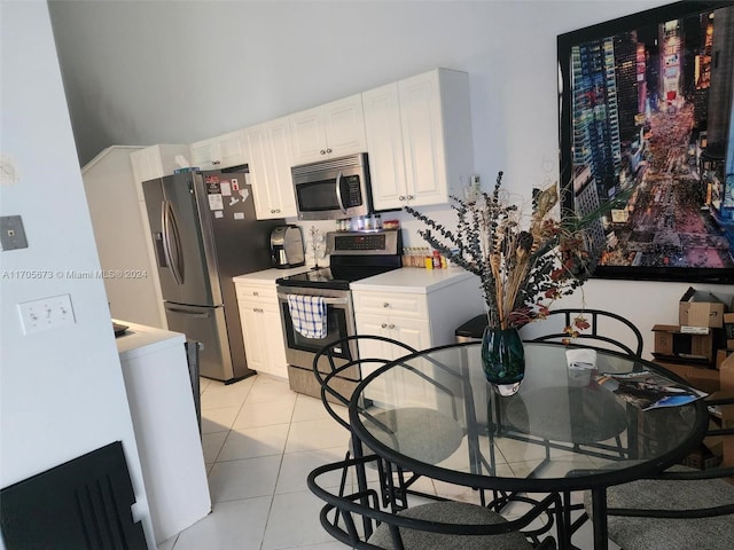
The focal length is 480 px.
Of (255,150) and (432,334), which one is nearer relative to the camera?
(432,334)

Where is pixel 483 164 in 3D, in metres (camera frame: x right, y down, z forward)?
(0.79, -0.75, 3.25)

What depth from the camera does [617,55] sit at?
8.39ft

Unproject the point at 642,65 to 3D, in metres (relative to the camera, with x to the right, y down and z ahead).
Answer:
(1.43, -1.09, 2.49)

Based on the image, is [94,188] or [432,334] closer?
[432,334]

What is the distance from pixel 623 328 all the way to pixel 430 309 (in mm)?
1143

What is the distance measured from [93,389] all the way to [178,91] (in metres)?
4.34

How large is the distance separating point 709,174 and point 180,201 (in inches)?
146

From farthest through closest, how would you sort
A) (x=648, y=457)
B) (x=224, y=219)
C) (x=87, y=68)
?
(x=87, y=68) > (x=224, y=219) > (x=648, y=457)

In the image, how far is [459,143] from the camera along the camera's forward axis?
10.3 feet

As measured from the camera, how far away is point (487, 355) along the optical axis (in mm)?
1629

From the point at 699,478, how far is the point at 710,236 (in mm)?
1712

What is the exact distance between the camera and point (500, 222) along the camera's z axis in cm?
154

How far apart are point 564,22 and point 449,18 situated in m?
0.80

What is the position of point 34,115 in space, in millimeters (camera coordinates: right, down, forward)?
(-1167, -562, 1684)

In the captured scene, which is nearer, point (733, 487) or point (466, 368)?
point (733, 487)

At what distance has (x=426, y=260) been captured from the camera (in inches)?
139

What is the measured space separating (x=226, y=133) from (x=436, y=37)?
2321 millimetres

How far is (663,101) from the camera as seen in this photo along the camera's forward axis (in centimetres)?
245

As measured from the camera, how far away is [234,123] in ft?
15.8

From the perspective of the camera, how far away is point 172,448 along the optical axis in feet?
7.36

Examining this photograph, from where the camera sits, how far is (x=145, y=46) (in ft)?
17.7

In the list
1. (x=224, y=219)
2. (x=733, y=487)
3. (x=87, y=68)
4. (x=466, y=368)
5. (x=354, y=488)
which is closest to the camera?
(x=733, y=487)
